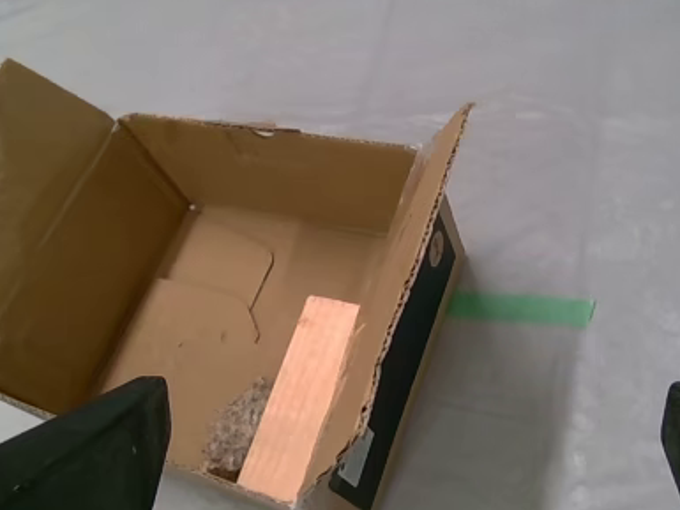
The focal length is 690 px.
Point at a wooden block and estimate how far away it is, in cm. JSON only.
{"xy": [272, 473], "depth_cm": 38.0}
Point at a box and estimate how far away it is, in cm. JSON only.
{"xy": [73, 253], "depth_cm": 45.6}
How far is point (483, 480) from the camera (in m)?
0.39
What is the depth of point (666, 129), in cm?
47.2
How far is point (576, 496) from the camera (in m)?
0.37
